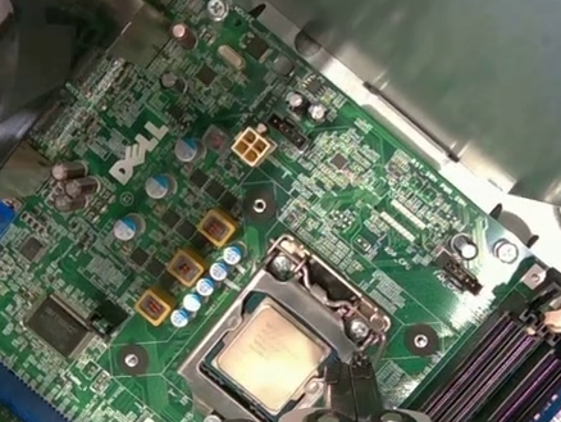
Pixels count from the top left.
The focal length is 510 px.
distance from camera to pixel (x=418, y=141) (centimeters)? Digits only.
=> 17.7
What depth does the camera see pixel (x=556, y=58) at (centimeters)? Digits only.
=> 5.9
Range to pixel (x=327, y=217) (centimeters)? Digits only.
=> 17.9
